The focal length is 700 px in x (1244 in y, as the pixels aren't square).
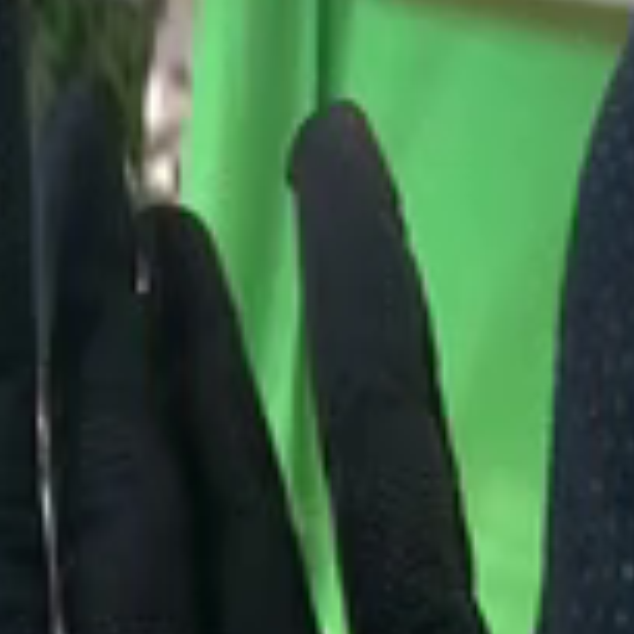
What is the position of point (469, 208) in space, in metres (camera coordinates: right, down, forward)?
(0.249, -0.103, 1.210)

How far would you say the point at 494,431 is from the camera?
1.190 meters

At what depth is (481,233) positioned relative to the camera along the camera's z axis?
1203 millimetres

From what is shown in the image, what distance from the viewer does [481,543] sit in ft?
3.929

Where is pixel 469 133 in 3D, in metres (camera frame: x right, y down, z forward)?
(0.252, -0.174, 1.222)

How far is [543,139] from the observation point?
119.8 cm

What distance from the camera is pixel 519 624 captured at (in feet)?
3.906

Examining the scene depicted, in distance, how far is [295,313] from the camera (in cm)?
125.8

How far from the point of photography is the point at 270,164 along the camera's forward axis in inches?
50.02

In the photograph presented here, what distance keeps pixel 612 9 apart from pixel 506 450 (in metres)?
0.969

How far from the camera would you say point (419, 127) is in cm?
124.0

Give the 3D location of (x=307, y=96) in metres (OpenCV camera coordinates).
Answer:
(-0.021, -0.226, 1.286)

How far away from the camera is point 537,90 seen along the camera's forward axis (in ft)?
3.972
